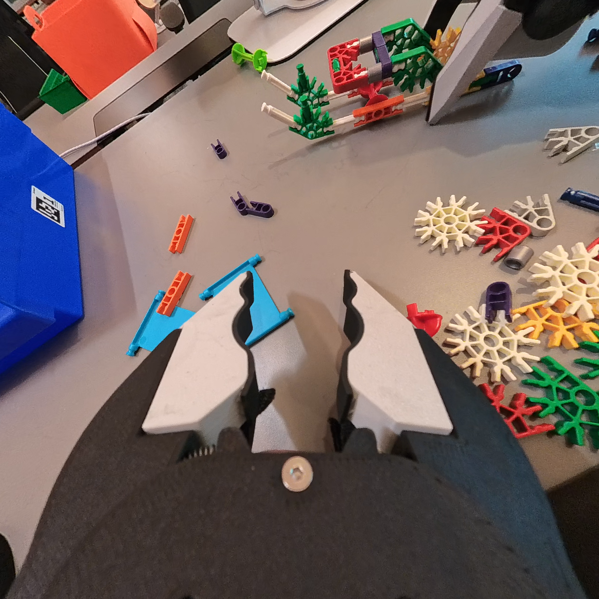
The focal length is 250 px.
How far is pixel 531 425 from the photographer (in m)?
0.111

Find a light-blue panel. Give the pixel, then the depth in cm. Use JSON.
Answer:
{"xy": [265, 308], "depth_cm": 17.4}

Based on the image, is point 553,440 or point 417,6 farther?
point 417,6

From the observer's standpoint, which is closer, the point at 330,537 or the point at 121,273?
the point at 330,537

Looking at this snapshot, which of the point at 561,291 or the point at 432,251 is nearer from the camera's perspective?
the point at 561,291

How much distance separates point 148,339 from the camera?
19.6 cm

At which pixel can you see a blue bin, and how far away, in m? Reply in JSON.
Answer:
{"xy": [32, 243], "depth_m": 0.220}

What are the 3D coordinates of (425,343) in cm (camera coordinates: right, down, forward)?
(4.3, 1.5, 8.5)

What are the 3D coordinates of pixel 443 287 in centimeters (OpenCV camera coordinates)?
(8.2, -0.7, 14.4)

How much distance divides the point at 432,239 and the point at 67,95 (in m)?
2.038

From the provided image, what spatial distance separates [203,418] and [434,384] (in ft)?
0.207

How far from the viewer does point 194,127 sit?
293mm

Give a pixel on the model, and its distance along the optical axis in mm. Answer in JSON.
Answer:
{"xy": [382, 65], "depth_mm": 166}

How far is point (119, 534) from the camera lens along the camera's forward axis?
0.042m

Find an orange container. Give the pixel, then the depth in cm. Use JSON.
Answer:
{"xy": [94, 42], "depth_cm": 108.3}

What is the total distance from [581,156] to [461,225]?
77mm

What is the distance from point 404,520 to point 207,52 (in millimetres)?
517

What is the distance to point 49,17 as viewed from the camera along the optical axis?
1.139 metres

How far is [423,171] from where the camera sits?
0.176 metres

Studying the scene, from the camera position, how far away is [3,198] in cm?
21.7

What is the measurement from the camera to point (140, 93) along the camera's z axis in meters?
0.375
